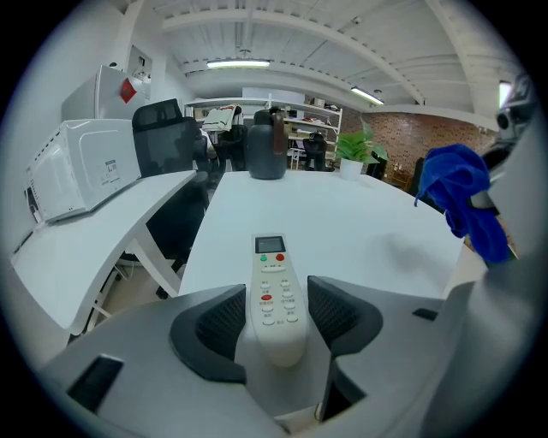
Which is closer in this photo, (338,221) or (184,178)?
(338,221)

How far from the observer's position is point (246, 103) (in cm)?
250.1

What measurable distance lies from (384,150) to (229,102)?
3.423 metres

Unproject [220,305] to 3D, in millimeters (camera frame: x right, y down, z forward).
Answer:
(-32, 51, 61)

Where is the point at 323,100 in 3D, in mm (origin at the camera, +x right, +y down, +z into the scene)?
(1185, -2928, 2491)

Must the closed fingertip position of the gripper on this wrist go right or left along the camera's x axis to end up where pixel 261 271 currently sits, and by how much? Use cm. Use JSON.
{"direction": "left", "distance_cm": 2.1}

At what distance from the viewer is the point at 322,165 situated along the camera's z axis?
2.277m

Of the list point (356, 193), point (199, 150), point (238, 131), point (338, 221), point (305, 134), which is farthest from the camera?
point (305, 134)

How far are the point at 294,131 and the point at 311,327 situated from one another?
364.9cm

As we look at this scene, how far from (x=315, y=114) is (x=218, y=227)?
435.1 cm

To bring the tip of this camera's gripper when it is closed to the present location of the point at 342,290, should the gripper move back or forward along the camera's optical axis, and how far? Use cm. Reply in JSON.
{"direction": "back", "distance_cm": 4.2}

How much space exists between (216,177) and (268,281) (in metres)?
2.738

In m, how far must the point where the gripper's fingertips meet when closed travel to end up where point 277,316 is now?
0.039

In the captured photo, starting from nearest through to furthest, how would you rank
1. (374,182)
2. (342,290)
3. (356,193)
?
(342,290) < (356,193) < (374,182)

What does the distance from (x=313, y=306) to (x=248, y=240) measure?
0.113 metres

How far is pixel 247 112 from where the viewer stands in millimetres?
3491

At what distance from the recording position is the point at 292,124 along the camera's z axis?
9.302 ft

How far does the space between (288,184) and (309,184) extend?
72 mm

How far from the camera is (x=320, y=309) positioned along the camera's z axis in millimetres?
77

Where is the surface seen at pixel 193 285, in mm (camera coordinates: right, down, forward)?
(-82, 69, 107)

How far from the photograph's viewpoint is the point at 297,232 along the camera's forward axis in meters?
0.189

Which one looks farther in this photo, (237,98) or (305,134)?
(305,134)

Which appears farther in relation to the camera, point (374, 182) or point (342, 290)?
point (374, 182)

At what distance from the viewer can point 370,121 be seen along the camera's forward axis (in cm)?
337.9

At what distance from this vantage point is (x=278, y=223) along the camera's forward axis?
207 mm

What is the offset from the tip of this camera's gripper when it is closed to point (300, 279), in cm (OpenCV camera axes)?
(1.6, 1.1, 1.3)

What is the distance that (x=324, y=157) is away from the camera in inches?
86.56
